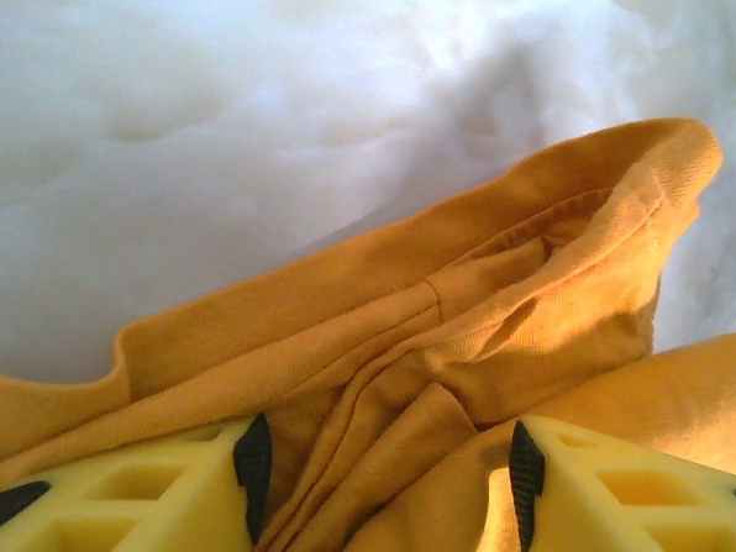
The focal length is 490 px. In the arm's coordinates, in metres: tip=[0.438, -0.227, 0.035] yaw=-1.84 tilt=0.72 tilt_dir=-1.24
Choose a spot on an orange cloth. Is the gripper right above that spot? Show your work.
Orange cloth: at (390, 353)
Where the gripper would land: (391, 437)
Offset right in the image ≈ 0.002 m
Offset up in the image ≈ 0.015 m
Image right, in the arm's axes = (cos(yaw), sin(yaw)) = (cos(-1.84), sin(-1.84)) = (-0.266, -0.964)
Image up, in the arm's axes = (-sin(yaw), cos(yaw)) = (0.964, -0.266)
Move = offset right × image right + offset up × image up = 0.002 × (-0.266, -0.964) + 0.015 × (0.964, -0.266) = (0.014, -0.006) m
Target = tip + move = (0.438, -0.227) + (0.014, -0.006) = (0.452, -0.233) m
Length of the move = √(0.014² + (-0.006)²) = 0.015 m
Lined up (within 0.02 m)? 0.015 < 0.02, so yes
